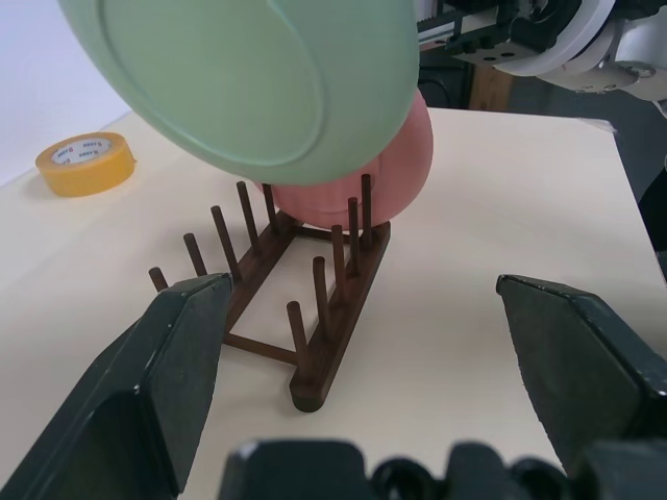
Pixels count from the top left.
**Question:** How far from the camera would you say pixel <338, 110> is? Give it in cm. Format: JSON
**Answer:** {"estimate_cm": 18.0}

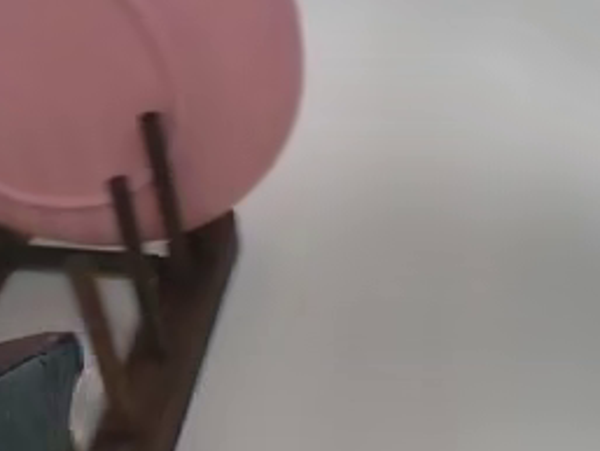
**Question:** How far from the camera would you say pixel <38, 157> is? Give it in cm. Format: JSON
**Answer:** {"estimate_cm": 32.1}

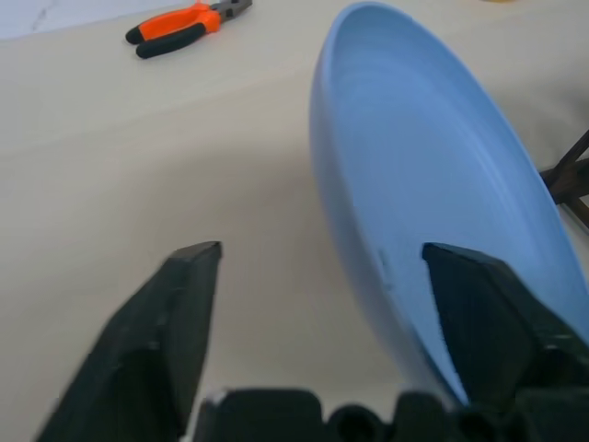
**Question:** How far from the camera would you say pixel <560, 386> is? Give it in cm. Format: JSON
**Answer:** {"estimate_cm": 6.4}

